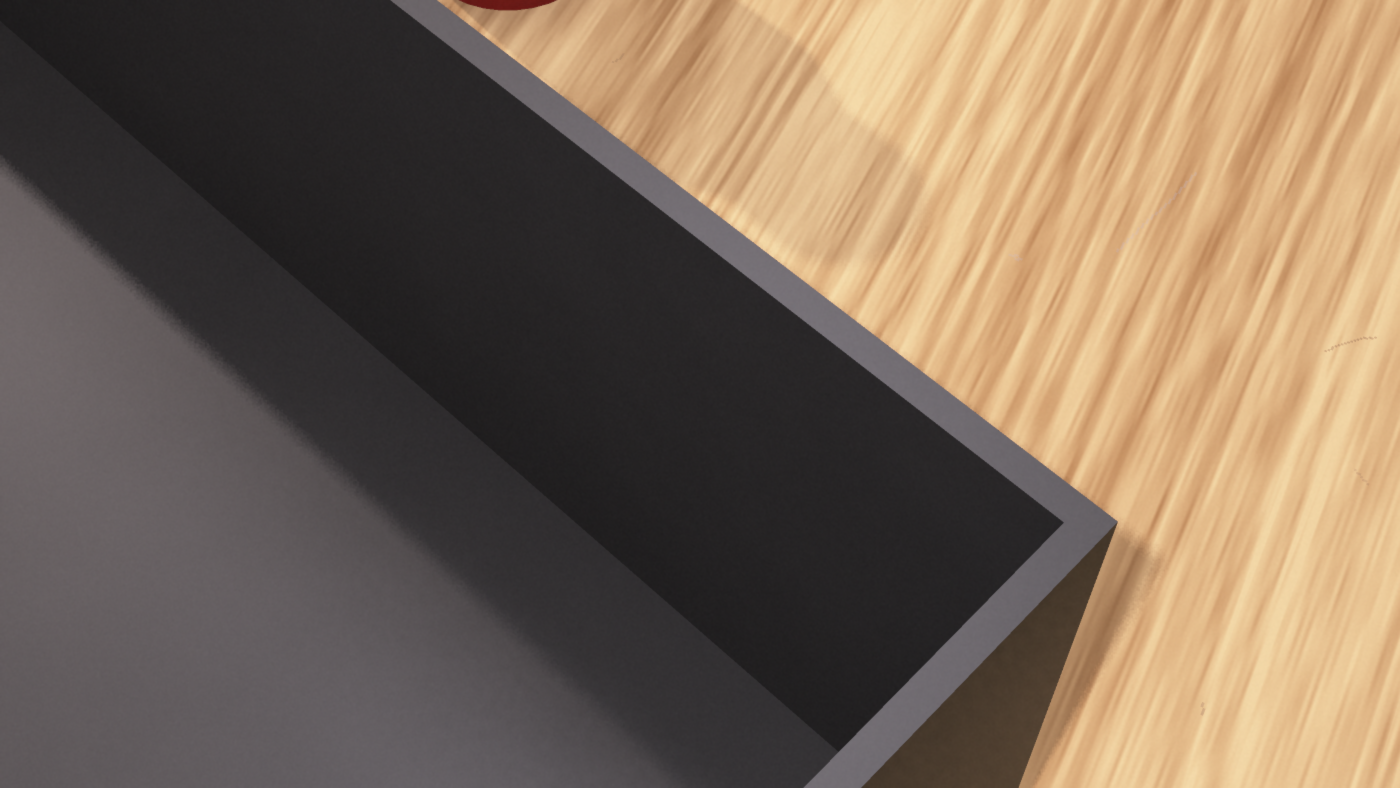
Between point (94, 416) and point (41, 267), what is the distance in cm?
3.8

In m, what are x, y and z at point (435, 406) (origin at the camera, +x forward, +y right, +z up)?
(0.392, -0.051, -0.002)

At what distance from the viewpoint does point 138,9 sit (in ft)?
1.222

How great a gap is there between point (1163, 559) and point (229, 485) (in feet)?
0.573

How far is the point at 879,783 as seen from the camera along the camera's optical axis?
235 millimetres

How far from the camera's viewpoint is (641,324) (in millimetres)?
299

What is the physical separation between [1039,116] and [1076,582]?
8.03 inches

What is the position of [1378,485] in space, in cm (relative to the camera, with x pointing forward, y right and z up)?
(38.7, 12.9, -1.7)

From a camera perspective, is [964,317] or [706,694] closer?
[706,694]

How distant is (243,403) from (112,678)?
6.0cm

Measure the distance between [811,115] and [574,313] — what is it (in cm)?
13.6

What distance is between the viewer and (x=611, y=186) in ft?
0.910

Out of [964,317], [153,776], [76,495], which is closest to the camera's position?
[153,776]

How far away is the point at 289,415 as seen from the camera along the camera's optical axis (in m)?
0.391

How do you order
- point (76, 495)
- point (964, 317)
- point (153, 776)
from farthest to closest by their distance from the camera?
point (964, 317)
point (76, 495)
point (153, 776)

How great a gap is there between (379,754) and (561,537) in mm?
52

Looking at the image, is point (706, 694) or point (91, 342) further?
point (91, 342)

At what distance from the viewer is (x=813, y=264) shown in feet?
1.359

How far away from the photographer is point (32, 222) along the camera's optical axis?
0.415 meters

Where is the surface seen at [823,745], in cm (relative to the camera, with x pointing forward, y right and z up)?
(35.6, 2.2, -6.1)

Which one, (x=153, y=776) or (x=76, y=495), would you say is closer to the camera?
(x=153, y=776)

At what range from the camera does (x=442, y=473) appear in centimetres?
38.4

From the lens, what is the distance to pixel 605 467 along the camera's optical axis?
0.349m
